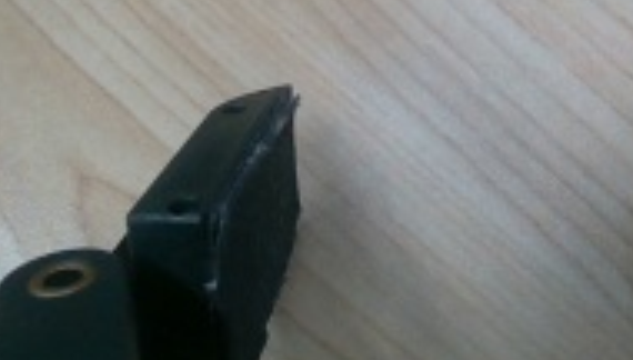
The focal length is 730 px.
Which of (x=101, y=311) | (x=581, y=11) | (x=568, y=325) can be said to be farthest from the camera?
(x=581, y=11)

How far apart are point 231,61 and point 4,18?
1.68 inches

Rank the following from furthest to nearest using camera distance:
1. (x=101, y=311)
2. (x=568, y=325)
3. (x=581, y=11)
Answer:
(x=581, y=11), (x=568, y=325), (x=101, y=311)

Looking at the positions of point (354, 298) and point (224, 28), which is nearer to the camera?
point (354, 298)

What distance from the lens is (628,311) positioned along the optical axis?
99mm

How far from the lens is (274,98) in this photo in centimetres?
9.2

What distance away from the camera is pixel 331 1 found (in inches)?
5.02

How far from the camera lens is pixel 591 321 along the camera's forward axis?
0.10 m

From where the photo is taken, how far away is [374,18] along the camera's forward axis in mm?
125

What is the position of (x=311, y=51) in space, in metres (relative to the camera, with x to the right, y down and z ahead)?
(-0.001, -0.022, 0.123)

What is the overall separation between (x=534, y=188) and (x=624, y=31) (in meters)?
0.03

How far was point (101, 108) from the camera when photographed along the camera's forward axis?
12.4 centimetres

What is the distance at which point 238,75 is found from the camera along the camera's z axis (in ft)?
0.41

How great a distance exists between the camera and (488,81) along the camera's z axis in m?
0.12

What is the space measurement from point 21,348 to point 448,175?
2.60 inches

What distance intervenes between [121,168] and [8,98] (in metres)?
0.03

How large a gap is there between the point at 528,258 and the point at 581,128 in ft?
0.08

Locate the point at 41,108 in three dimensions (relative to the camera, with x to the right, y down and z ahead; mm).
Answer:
(-44, -12, 125)

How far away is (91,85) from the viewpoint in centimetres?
12.6

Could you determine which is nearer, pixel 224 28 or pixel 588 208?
pixel 588 208

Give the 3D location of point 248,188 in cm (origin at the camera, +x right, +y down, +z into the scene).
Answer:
(-0.7, 0.1, 7.8)

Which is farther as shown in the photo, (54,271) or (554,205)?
(554,205)
